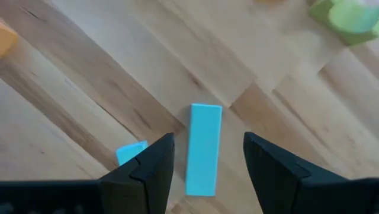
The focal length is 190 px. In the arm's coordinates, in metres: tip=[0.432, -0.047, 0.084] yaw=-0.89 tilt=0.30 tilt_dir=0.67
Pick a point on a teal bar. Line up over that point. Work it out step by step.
Teal bar: at (203, 149)
Where the gripper would land: (203, 121)
Error right in the image ≈ 0.000 m
Error up in the image ≈ -0.028 m
Image right, in the arm's axes = (cos(yaw), sin(yaw)) = (cos(-0.89), sin(-0.89)) = (0.629, -0.777)
Image up, in the arm's axes = (-sin(yaw), cos(yaw)) = (0.777, 0.629)
Move = error right × image right + error up × image up = 0.000 × (0.629, -0.777) + (-0.028) × (0.777, 0.629) = (-0.022, -0.018) m
New position = tip + move = (0.432, -0.047) + (-0.022, -0.018) = (0.410, -0.065) m
Distance to move = √((-0.022)² + (-0.018)²) = 0.028 m
Already lined up (within 0.02 m)? 0.028 ≥ 0.02, so no
